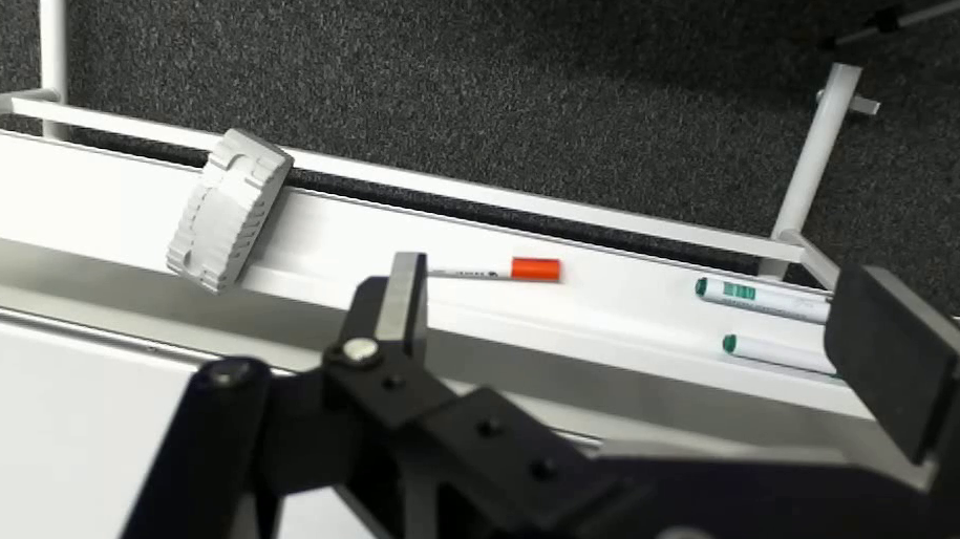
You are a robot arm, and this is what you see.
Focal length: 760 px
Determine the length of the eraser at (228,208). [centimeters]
12.8 centimeters.
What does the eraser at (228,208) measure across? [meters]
0.060 meters.
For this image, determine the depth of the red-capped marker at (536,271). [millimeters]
634 millimeters.
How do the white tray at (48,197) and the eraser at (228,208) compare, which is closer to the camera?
The eraser.
